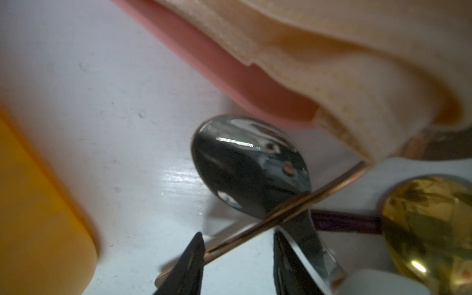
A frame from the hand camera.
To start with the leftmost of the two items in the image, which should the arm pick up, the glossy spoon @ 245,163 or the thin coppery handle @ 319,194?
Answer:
The glossy spoon
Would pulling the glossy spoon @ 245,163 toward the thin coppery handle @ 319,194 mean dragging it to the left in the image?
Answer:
No
